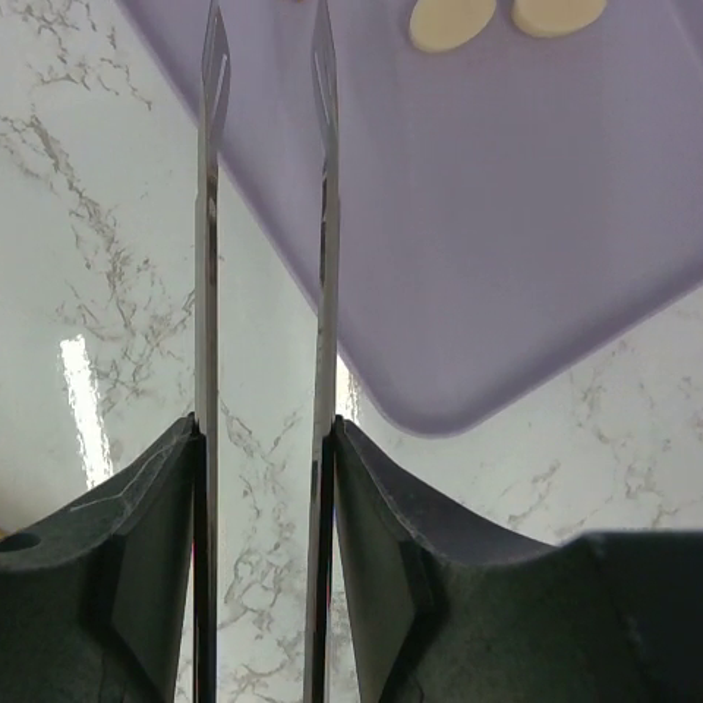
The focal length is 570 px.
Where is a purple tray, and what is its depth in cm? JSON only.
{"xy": [542, 189], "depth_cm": 27.1}
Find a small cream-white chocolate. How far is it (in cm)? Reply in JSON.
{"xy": [444, 25], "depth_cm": 24.9}
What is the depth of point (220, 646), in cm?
30.5
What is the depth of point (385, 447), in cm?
29.1
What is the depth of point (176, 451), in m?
0.118
